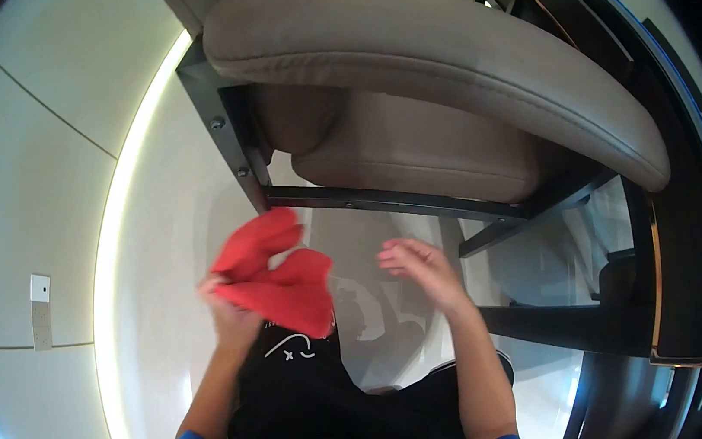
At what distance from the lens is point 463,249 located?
776 mm

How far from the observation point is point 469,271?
77.2 centimetres

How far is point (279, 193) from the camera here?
1.238 feet

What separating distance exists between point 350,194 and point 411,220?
476 millimetres

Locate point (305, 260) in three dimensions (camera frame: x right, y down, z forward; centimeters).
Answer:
(-7.0, 6.4, 40.1)

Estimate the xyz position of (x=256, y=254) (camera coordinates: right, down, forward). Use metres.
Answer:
(-0.129, 0.047, 0.346)

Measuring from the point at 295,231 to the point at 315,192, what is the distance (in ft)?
0.237

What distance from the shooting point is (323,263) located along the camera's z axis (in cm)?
42.2

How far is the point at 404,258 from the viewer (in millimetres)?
361

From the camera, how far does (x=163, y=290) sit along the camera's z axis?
70.1cm

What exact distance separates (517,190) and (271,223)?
1.244 feet

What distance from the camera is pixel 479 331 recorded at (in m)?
0.310

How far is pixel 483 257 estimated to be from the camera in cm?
77.4

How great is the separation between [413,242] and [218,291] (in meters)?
0.281

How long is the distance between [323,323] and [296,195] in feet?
0.610

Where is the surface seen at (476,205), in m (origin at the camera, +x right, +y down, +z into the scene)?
(0.209, -0.026, 0.407)

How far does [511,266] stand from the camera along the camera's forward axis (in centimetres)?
76.6
